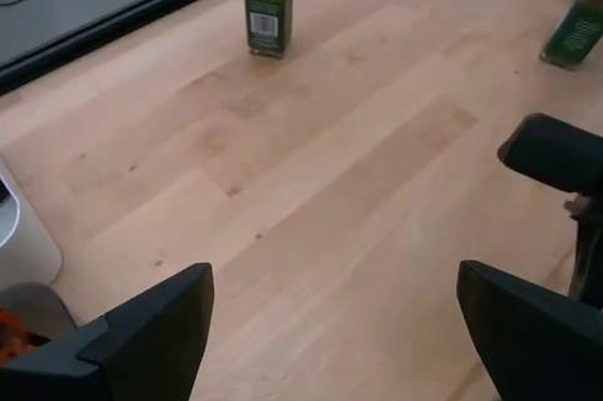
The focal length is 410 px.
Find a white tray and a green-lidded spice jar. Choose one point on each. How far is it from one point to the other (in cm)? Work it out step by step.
White tray: pixel (22, 258), depth ≈ 28.3 cm
Green-lidded spice jar: pixel (268, 25), depth ≈ 42.5 cm
Difference across the image ≈ 28.0 cm
Depth difference = 42.5 − 28.3 = 14.2 cm
Total distance = √(difference across the image² + depth difference²) = √(28.0² + 14.2²) = 31.4 cm
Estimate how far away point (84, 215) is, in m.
0.354
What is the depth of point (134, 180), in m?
0.373
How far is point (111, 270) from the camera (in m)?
0.331
